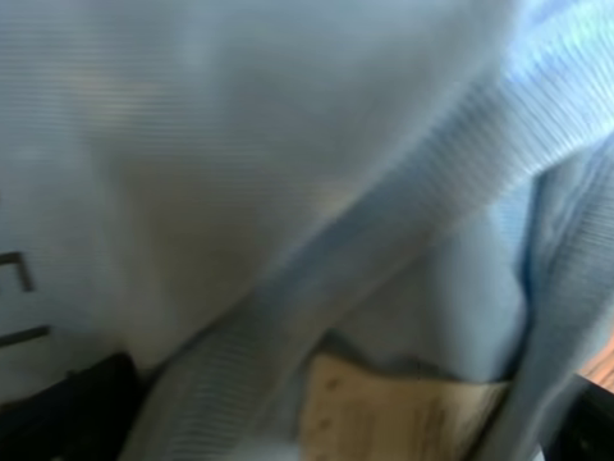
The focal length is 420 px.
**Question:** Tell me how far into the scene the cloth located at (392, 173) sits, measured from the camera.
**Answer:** Approx. 8.3cm.

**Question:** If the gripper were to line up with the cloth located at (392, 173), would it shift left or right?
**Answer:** Right.

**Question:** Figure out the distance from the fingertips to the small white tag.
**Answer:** Approx. 1.3cm.

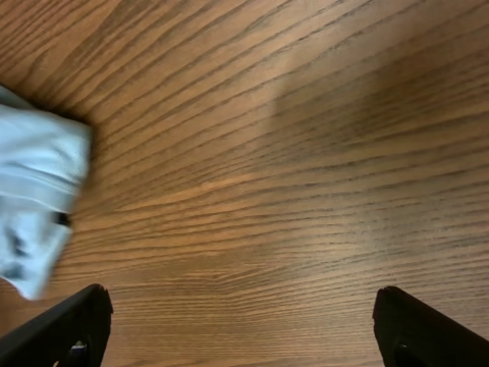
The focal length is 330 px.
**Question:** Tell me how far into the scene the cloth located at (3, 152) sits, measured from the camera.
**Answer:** Approx. 23.1cm.

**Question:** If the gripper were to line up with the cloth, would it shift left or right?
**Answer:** Left.

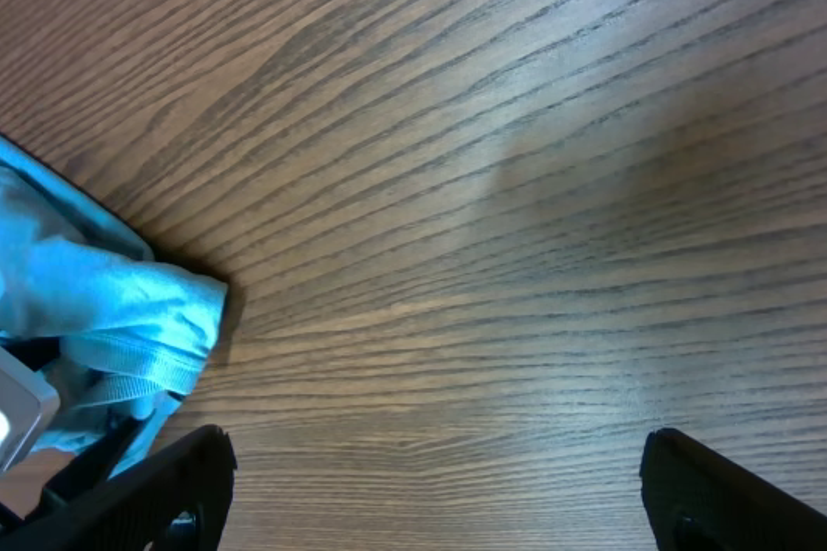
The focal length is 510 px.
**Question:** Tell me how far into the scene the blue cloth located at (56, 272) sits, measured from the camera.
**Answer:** Approx. 23.5cm.

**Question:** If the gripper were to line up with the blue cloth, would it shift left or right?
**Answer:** Left.

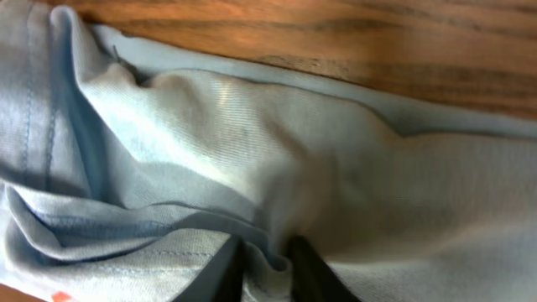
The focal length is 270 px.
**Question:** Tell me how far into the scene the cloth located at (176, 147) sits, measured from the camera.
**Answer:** Approx. 10.3cm.

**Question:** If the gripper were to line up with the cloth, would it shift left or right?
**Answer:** Left.

